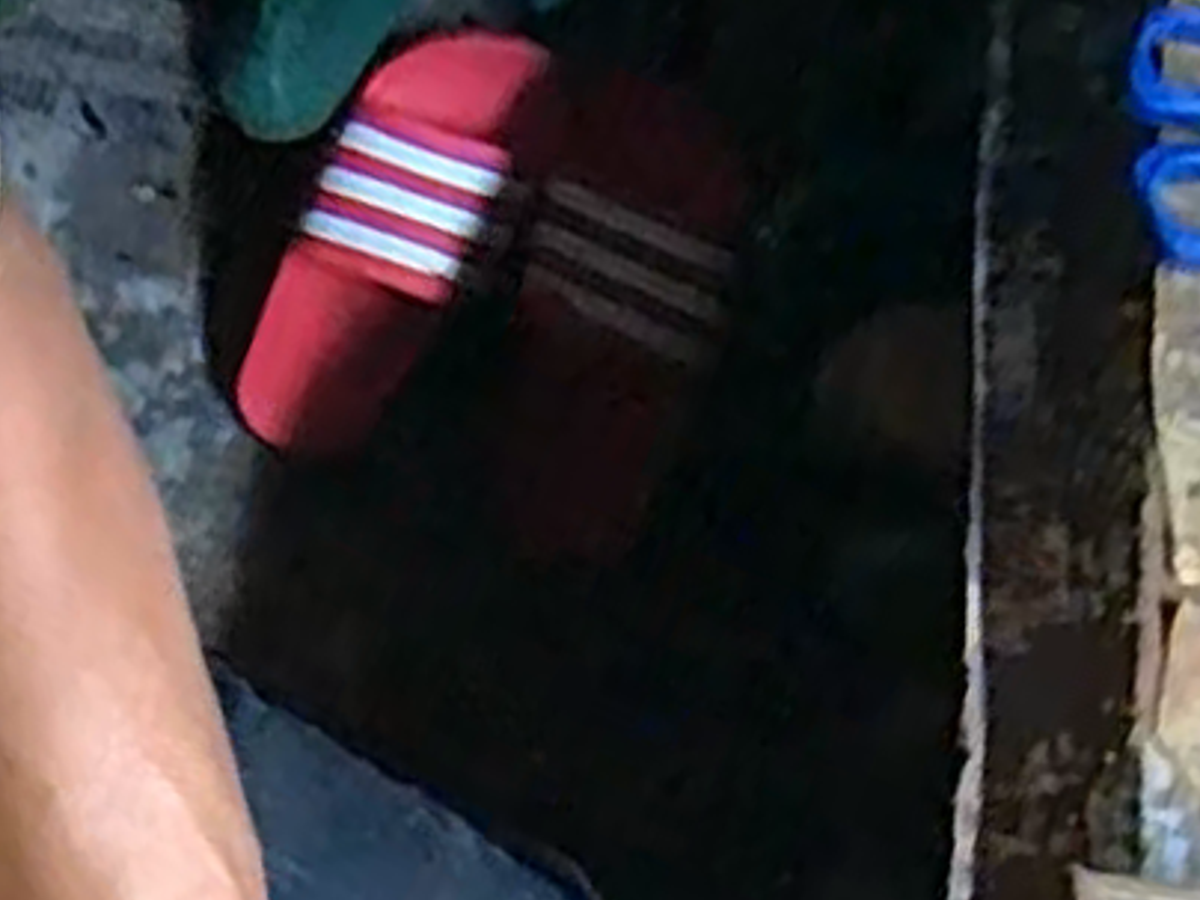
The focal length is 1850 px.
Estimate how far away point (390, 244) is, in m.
0.96
